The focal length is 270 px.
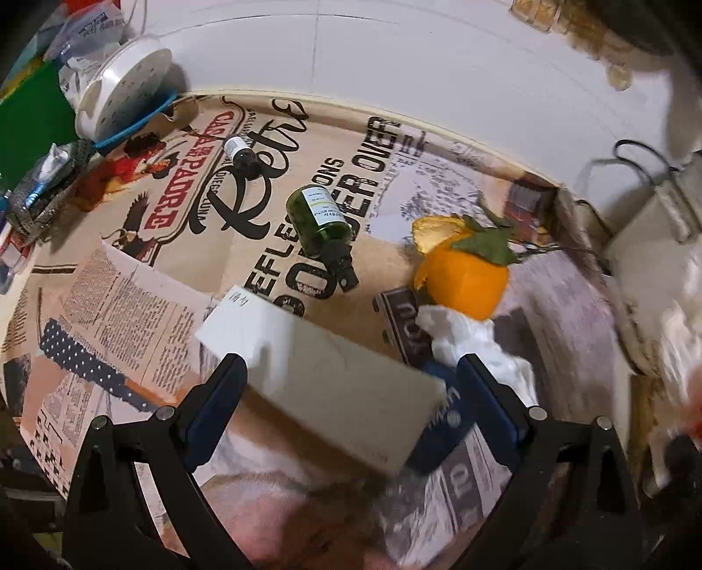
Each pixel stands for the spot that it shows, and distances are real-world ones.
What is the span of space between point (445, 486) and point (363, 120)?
1.302 ft

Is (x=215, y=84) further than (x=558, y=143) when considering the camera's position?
Yes

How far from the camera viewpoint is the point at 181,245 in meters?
0.21

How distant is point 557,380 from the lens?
0.633ft

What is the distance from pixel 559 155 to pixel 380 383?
38.2 centimetres

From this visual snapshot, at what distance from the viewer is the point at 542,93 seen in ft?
0.67

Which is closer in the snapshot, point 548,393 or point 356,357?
point 356,357

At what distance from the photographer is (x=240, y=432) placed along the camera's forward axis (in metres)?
0.15

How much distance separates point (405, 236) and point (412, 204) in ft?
0.15

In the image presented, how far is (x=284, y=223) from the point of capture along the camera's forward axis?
0.786ft

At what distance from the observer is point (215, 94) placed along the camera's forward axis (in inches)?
12.11

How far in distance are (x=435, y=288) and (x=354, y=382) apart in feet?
0.23

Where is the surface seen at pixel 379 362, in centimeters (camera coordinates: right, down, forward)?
(1.3, 4.0, 13.0)

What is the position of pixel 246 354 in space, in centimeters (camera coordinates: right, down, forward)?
(-6.2, 4.2, 14.5)

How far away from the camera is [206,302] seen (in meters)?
0.19

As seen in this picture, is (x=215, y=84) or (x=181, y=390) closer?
(x=181, y=390)

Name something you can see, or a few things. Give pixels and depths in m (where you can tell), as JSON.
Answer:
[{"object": "crumpled white tissue", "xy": [474, 347]}, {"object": "glossy green glass bottle", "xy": [323, 222]}, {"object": "whole tabletop", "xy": [132, 307], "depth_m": 0.177}, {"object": "small dark dropper vial", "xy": [241, 156], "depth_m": 0.251}, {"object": "long white cardboard box", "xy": [325, 373], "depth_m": 0.130}, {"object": "orange peel", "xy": [465, 274], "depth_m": 0.141}]

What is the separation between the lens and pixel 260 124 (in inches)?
12.87
